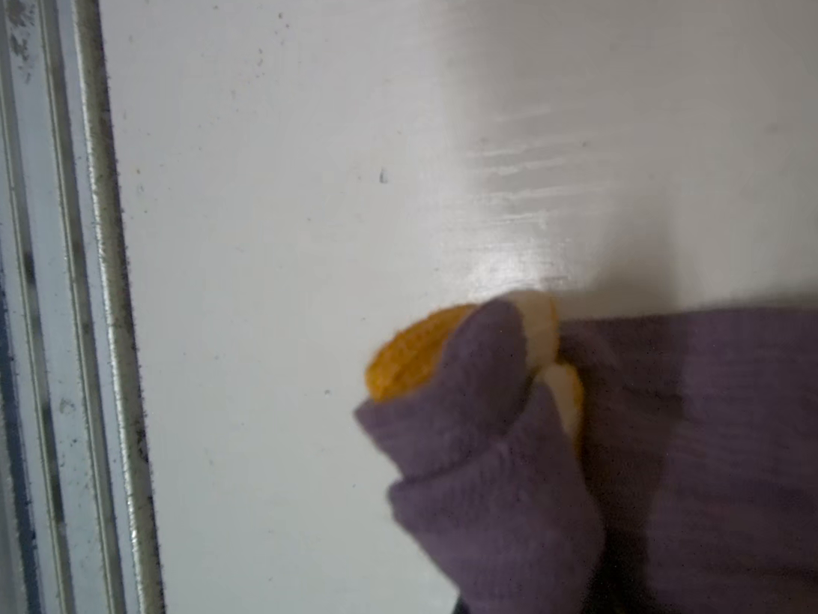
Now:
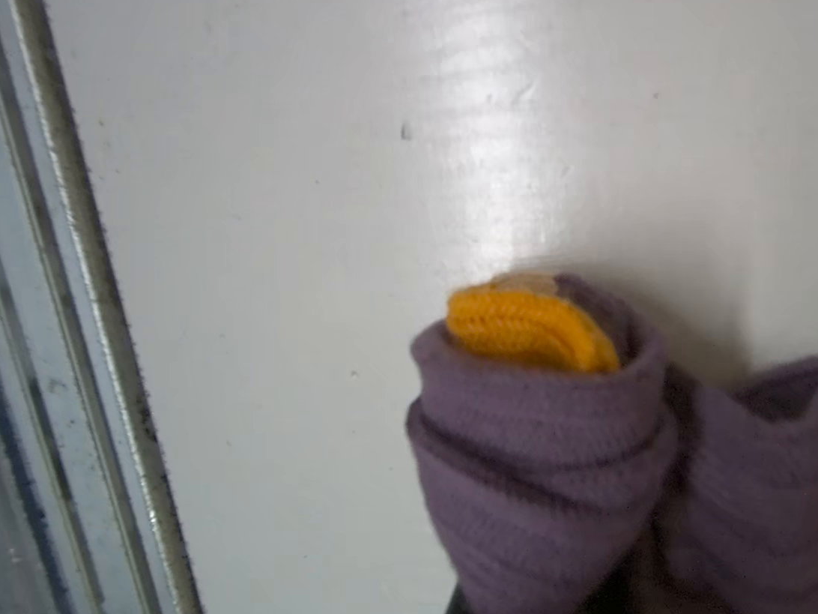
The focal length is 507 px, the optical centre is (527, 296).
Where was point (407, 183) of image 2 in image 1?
[383, 219]
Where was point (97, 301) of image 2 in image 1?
[112, 325]
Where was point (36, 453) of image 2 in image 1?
[37, 473]
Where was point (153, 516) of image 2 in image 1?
[134, 537]
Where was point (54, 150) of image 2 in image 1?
[96, 193]
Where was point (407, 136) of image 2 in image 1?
[384, 180]
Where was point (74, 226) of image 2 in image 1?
[103, 258]
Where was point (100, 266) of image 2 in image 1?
[120, 294]
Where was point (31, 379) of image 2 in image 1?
[45, 400]
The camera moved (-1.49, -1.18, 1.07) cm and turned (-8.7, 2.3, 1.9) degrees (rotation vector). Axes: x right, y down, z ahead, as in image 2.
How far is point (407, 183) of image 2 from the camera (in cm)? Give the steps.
Same point in image 1: (383, 219)
Lens distortion: small
Without the rotation = (383, 219) rotated by (8.7, -2.3, -1.9) degrees = (351, 142)
Disparity in x = 351 - 407 = -56 px
Pixels from centre = 351 - 527 = -176 px
Depth = (focal length * move right - pixels from centre * move ahead) / disparity = (507 * (-1.49) - (-176) * 1.07) / (-56) = (-755.43 - (-188.32)) / (-56) = -567.11 / (-56) = 10.1 cm
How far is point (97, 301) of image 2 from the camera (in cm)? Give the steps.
Same point in image 1: (112, 325)
Lens distortion: small
Without the rotation = (112, 325) rotated by (8.7, -2.3, -1.9) degrees = (76, 262)
Disparity in y = 262 - 301 = -39 px
Pixels from centre = 262 - 296 = -34 px
Depth = (focal length * move down - pixels from centre * move ahead) / disparity = (507 * (-1.18) - (-34) * 1.07) / (-39) = (-598.26 - (-36.38)) / (-39) = -561.88 / (-39) = 14.4 cm
